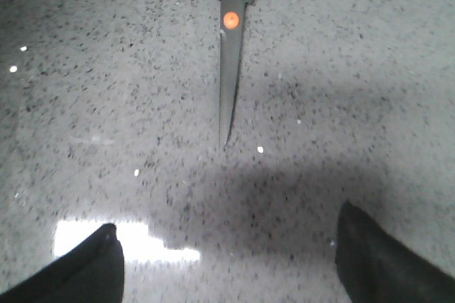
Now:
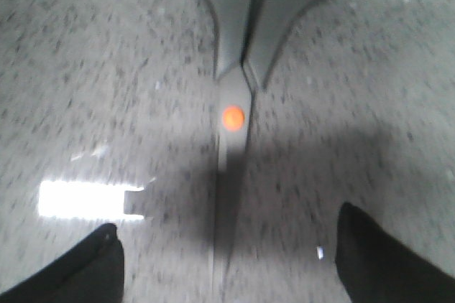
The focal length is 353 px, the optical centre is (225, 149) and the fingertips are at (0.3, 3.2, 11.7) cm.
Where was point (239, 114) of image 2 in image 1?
[235, 17]
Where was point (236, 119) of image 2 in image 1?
[233, 20]
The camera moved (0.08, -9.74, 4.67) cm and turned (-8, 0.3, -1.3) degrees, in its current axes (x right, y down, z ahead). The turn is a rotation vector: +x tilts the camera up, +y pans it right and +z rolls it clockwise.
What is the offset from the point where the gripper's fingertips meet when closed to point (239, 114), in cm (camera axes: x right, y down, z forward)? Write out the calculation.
Same point in image 1: (235, 17)
Lens distortion: small
With the camera's turn undone = (235, 17) rotated by (8, -0.3, 1.3) degrees = (238, -42)
Disparity in y = -42 - 114 = -156 px
Pixels from centre = -42 - 149 = -191 px
Depth = (focal length * move down - pixels from centre * move ahead) / disparity = (353 * (-9.74) - (-191) * 4.67) / (-156) = (-3438.22 - (-891.97)) / (-156) = -2546.25 / (-156) = 16.3 cm
Right of the camera = (x - centre x) * depth / focal length = (239 - 225) * 16.3 / 353 = 0.6 cm
Down from the camera = (y - centre y) * depth / focal length = (114 - 149) * 16.3 / 353 = -1.6 cm
From the fingertips = (right, down, depth) - fingertips = (0.6, -1.6, 16.3) - (0.3, 3.2, 11.7) = (0.3, -4.8, 4.6) cm
Between the fingers? no
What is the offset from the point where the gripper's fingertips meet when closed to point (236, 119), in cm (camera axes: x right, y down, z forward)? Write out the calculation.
Same point in image 1: (233, 20)
Lens distortion: small
With the camera's turn undone = (233, 20) rotated by (8, -0.3, 1.3) degrees = (235, -39)
Disparity in y = -39 - 119 = -158 px
Pixels from centre = -39 - 149 = -188 px
Depth = (focal length * move down - pixels from centre * move ahead) / disparity = (353 * (-9.74) - (-188) * 4.67) / (-158) = (-3438.22 - (-877.96)) / (-158) = -2560.26 / (-158) = 16.2 cm
Right of the camera = (x - centre x) * depth / focal length = (236 - 225) * 16.2 / 353 = 0.5 cm
Down from the camera = (y - centre y) * depth / focal length = (119 - 149) * 16.2 / 353 = -1.4 cm
From the fingertips = (right, down, depth) - fingertips = (0.5, -1.4, 16.2) - (0.3, 3.2, 11.7) = (0.2, -4.6, 4.5) cm
Between the fingers? no
